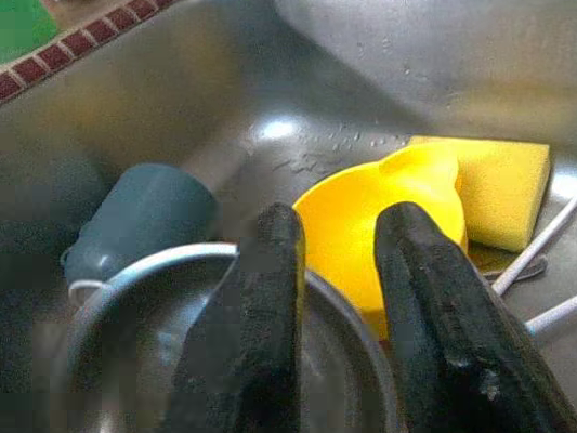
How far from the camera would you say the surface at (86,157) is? 33.6 centimetres.
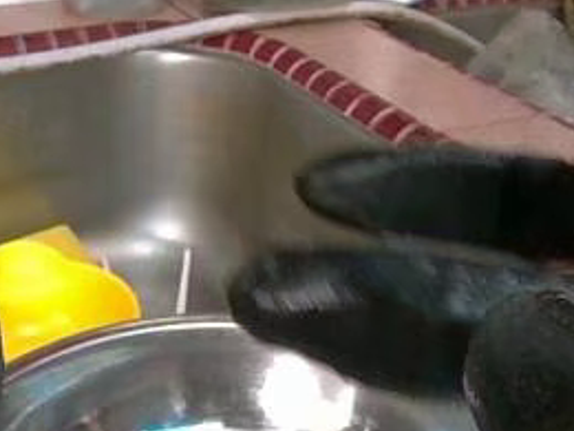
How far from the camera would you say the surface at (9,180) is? 52.3 centimetres.
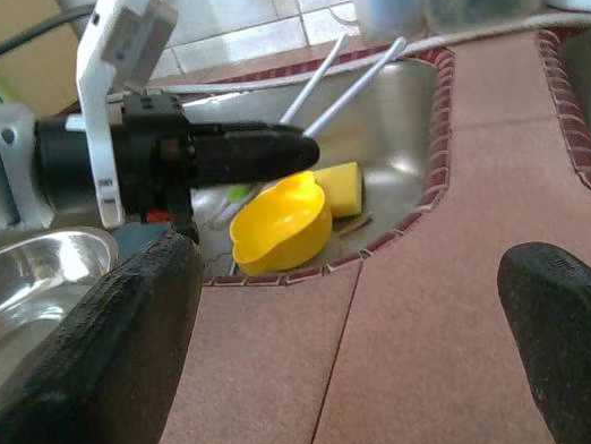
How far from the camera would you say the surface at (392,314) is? 19.0 centimetres.
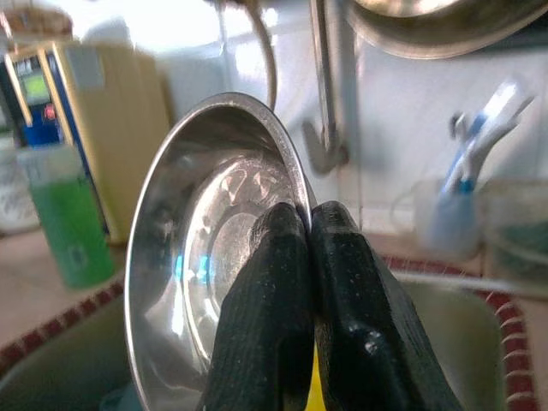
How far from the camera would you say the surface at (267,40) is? 35.0 centimetres.
